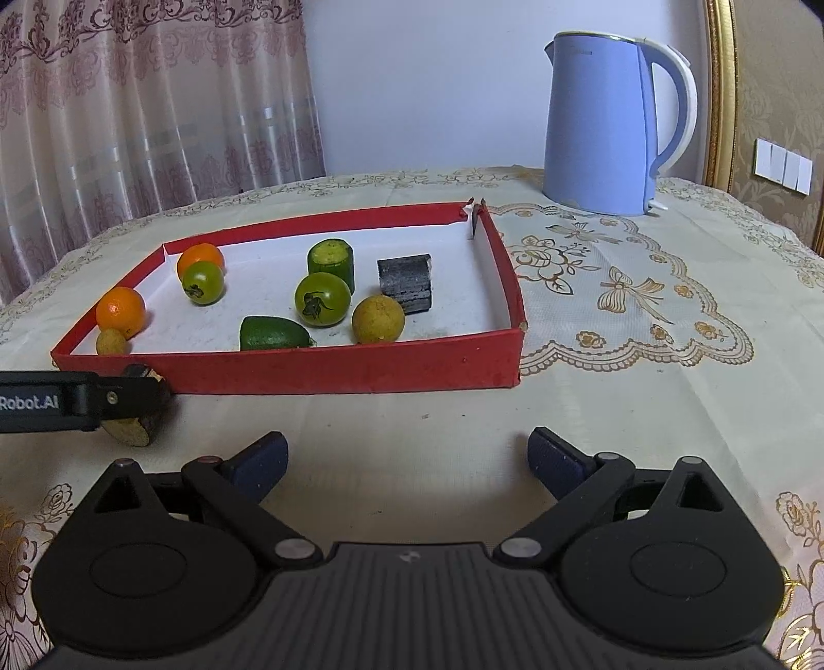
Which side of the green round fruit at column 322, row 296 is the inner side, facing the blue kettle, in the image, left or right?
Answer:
right
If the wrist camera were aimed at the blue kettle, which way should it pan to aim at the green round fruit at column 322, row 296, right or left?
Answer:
left
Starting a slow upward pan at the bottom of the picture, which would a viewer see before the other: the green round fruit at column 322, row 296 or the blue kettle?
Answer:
the green round fruit
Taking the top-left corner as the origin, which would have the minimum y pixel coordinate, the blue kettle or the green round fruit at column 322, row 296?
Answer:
the blue kettle
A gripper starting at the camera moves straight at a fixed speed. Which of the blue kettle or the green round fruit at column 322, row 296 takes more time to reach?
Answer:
the blue kettle
